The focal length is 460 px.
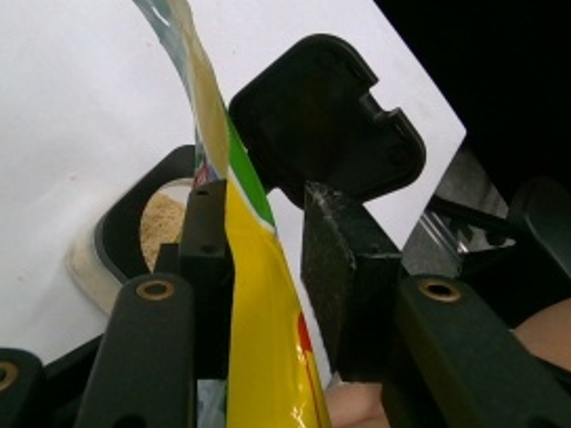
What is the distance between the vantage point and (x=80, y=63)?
271 millimetres

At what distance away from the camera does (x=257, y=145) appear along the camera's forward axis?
0.718ft

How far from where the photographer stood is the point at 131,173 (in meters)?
0.277

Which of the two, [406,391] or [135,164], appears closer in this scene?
[406,391]

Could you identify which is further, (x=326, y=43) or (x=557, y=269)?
(x=557, y=269)

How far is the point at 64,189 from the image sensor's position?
0.819 ft

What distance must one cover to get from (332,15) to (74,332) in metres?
0.347

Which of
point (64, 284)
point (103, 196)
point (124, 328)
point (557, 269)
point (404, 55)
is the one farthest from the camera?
point (404, 55)

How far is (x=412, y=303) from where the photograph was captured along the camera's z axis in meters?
0.076

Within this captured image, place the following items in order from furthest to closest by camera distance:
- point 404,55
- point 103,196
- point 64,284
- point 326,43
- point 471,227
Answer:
point 471,227, point 404,55, point 103,196, point 64,284, point 326,43

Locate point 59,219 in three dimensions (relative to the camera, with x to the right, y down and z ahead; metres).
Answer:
(-0.129, 0.003, 0.245)

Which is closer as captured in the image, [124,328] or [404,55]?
[124,328]

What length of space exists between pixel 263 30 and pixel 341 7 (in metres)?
0.104

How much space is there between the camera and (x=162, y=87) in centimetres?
30.4

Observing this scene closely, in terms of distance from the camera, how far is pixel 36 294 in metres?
0.230

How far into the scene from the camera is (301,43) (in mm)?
179

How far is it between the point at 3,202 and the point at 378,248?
0.730 feet

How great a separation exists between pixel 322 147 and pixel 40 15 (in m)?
0.199

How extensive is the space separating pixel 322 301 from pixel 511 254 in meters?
0.430

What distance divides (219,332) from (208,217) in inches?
0.96

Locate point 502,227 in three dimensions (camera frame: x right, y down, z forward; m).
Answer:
(0.645, 0.041, 1.468)

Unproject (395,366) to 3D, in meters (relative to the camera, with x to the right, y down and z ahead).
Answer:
(0.019, 0.026, 0.082)

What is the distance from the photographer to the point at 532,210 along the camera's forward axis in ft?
1.416
